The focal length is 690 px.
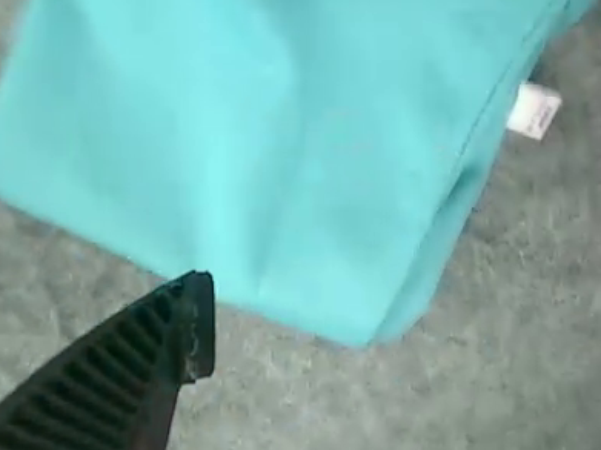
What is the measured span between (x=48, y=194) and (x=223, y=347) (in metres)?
0.083

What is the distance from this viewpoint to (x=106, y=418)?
0.095 metres

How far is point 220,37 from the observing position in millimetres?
209

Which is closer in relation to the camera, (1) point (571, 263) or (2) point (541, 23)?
(2) point (541, 23)

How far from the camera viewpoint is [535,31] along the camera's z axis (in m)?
0.199

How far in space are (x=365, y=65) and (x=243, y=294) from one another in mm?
87

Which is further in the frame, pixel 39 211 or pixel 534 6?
pixel 39 211

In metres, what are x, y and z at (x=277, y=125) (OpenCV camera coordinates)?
(-0.007, -0.032, 0.217)

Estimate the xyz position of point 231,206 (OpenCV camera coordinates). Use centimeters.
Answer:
(-2.3, -0.6, 23.1)

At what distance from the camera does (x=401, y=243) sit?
0.744 ft

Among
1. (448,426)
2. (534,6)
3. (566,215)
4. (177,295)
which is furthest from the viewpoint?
(448,426)

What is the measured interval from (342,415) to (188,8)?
15.7 centimetres

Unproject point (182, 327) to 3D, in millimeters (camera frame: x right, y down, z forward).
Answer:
(-21, 18, 121)

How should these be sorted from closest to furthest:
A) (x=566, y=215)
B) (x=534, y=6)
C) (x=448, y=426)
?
(x=534, y=6)
(x=566, y=215)
(x=448, y=426)

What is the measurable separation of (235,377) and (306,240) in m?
0.065

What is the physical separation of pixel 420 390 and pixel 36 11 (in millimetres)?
186

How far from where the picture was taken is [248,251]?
0.767ft

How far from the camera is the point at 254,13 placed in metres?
0.204

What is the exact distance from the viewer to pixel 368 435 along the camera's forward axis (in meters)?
0.268

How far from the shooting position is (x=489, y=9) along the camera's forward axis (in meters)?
0.198

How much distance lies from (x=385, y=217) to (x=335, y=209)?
0.016 m

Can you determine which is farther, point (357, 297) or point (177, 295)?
point (357, 297)

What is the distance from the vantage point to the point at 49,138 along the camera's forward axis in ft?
0.741
